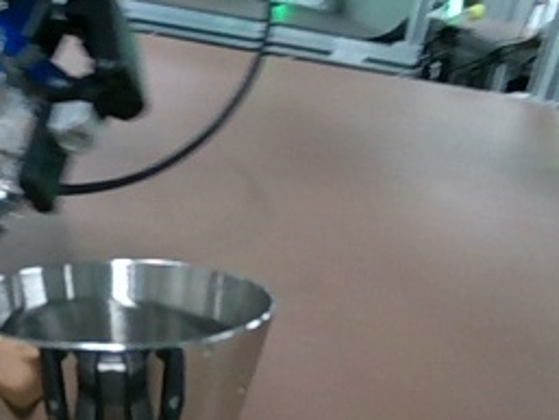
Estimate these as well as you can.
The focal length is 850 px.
which farther pixel (312, 236) vs pixel (29, 316)	pixel (312, 236)
pixel (440, 325) vs pixel (346, 125) closest	pixel (440, 325)
depth reading for pixel (501, 270) (inches)	22.8
pixel (412, 292) distance from viewpoint (inches)	19.8
pixel (523, 340) z-depth (inches)	18.4
